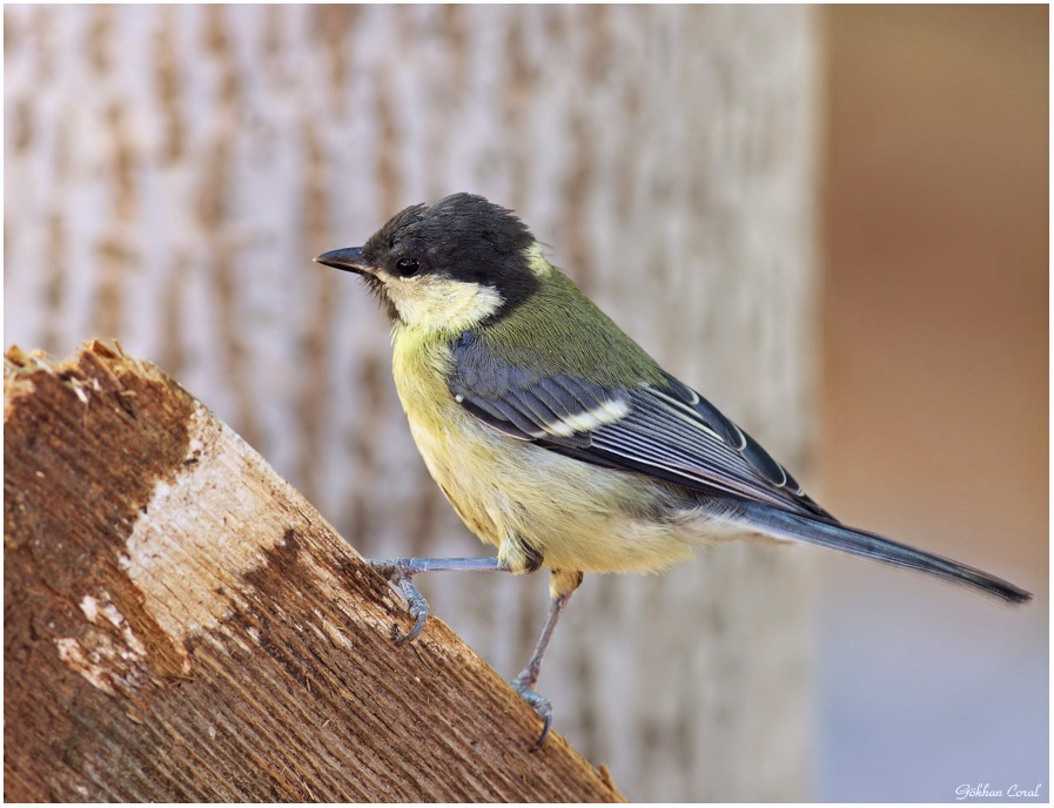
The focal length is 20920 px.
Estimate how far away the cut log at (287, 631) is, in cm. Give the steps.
Edge pixels: (3, 793), (624, 797)
True size ≈ 10.4 cm
Apparent size = sqrt((624 - 3)^2 + (797 - 793)^2) = 621 px
Distance = focal length * true size / apparent size = 20920 * 10.4 / 621 = 350.4 cm
